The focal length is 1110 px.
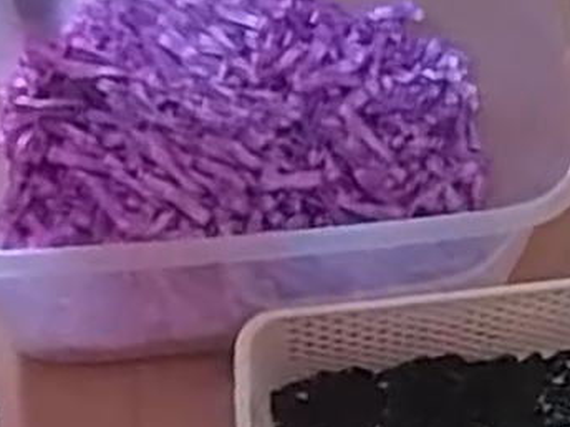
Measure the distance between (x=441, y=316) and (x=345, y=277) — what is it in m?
0.080

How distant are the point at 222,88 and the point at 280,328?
0.200 m

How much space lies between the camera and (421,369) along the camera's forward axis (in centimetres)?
90.4

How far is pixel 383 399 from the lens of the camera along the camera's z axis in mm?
897

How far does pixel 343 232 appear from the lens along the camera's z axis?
27.54 inches

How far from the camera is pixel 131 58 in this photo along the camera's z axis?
0.913 meters

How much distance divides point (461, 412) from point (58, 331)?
31.6cm

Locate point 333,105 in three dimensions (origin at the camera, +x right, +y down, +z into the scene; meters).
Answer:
(0.041, -0.090, 0.925)

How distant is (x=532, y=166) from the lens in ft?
3.180

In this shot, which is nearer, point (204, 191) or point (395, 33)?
point (204, 191)

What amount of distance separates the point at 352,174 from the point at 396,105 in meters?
0.085

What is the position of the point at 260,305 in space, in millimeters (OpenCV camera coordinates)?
(-16, 67, 829)

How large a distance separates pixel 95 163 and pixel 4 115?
0.322 ft

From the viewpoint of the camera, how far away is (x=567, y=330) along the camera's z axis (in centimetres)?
86.7

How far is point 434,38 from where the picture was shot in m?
0.999

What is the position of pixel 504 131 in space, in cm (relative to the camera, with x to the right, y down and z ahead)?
(19.3, -7.2, 96.8)

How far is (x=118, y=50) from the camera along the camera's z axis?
92.8cm

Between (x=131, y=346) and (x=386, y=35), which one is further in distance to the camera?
(x=386, y=35)

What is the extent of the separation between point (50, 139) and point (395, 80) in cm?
28.6

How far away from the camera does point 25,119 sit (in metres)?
0.942
